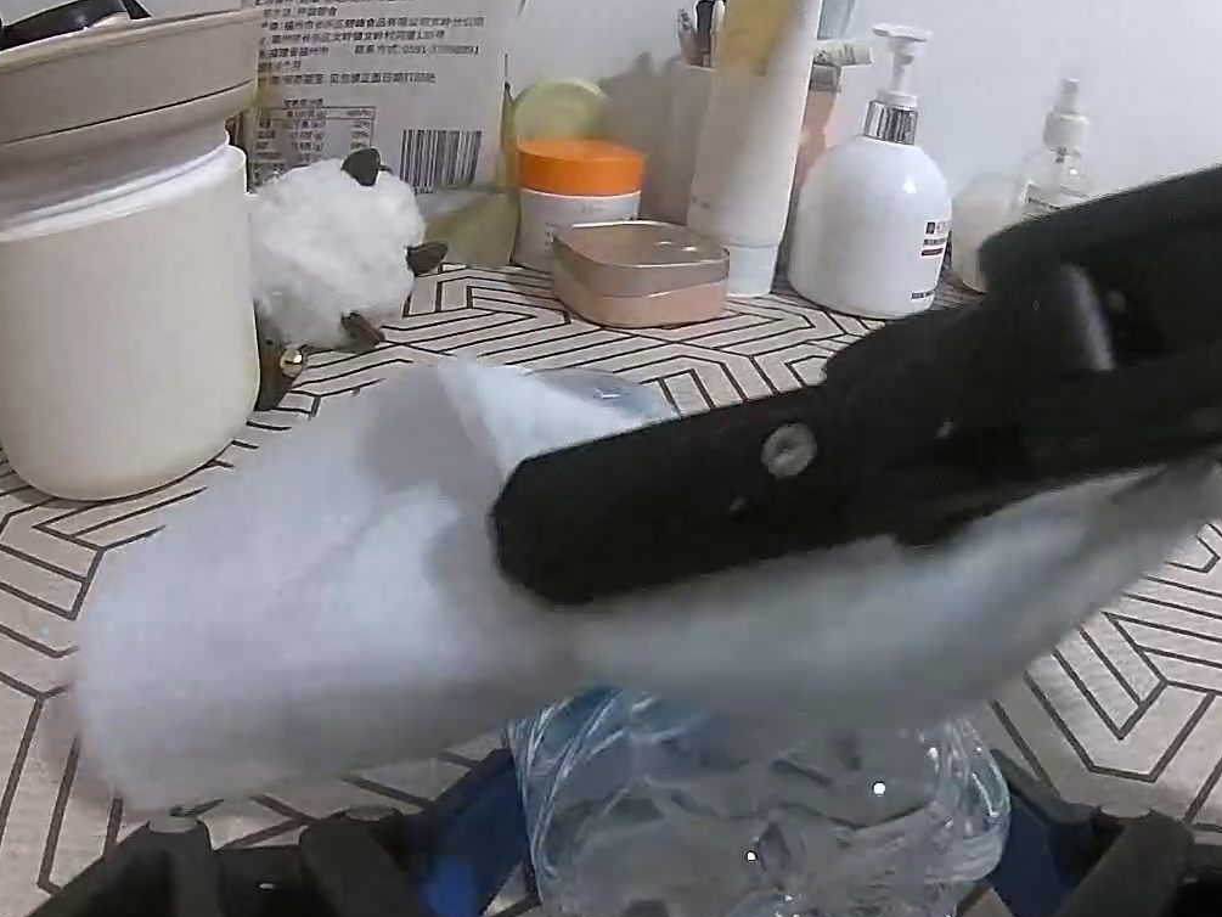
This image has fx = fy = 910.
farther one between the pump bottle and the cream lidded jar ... the pump bottle
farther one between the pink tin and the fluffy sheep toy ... the pink tin
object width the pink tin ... 7.7 centimeters
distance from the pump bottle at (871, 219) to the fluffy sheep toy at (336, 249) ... 23.9 centimeters
